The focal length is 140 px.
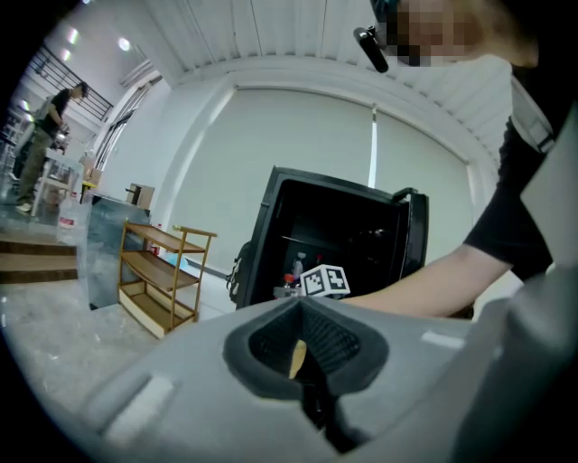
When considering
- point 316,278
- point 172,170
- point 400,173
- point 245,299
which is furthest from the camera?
point 400,173

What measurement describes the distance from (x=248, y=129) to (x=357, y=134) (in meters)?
1.032

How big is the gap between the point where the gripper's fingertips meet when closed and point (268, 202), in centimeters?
25.4

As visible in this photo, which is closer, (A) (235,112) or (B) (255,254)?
(B) (255,254)

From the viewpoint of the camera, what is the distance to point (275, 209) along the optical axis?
0.330 meters

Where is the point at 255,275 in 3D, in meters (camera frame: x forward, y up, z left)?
(0.309, -0.107, 0.089)

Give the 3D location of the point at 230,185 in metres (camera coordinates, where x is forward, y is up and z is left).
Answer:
(1.045, 0.370, 0.515)

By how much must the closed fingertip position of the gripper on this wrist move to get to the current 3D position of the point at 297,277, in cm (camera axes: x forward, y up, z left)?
(39.7, -12.7, -1.0)

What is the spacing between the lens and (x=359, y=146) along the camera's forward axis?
41.51 inches

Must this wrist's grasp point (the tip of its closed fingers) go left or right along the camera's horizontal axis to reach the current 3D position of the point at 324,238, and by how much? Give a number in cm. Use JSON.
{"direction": "right", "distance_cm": 13.3}

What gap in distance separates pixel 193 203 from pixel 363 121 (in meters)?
1.823

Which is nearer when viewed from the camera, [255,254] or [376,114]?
[255,254]

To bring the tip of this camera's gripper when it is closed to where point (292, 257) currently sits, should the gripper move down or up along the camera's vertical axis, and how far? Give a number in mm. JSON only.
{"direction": "down", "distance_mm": 66}

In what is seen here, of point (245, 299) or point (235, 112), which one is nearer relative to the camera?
point (245, 299)

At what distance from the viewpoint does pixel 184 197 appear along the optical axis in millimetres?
1047

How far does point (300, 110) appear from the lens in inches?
43.46

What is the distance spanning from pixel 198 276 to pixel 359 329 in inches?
49.20

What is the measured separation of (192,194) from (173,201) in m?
0.221

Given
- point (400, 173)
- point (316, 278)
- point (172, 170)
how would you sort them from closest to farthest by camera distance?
point (316, 278), point (172, 170), point (400, 173)

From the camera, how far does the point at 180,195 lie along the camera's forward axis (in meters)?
1.049

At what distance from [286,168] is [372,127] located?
4.657 feet

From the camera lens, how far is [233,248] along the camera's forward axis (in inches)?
39.55

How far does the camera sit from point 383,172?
102.7 centimetres

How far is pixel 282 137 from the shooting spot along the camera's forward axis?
1.075 m

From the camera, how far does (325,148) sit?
105.6cm

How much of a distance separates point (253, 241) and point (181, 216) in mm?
1174

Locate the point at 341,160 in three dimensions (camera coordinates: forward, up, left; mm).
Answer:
(1044, 592, -415)
